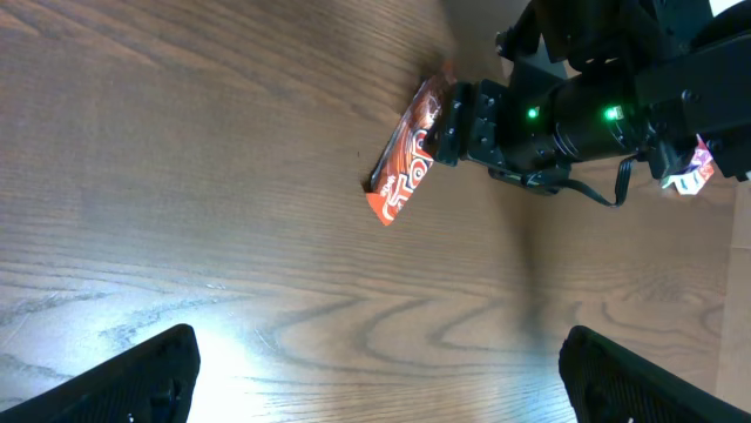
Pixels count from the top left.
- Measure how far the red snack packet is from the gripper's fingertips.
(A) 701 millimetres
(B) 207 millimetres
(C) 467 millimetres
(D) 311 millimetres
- D
